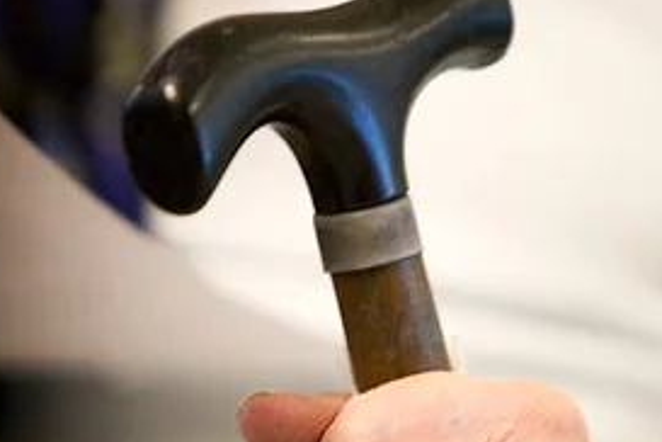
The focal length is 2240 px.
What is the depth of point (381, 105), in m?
0.583
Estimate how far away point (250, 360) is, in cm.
70.8
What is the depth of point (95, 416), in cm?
80.2
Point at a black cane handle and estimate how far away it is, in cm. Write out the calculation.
Pixel: (318, 86)
Edge pixels: (129, 159), (508, 3)
Size in pixels = √((508 - 129)² + (159 - 3)²) = 410 px
True size ≈ 10.5 cm
Depth = focal length × true size / size in pixels = 2240 × 10.5 / 410 = 57.4 cm
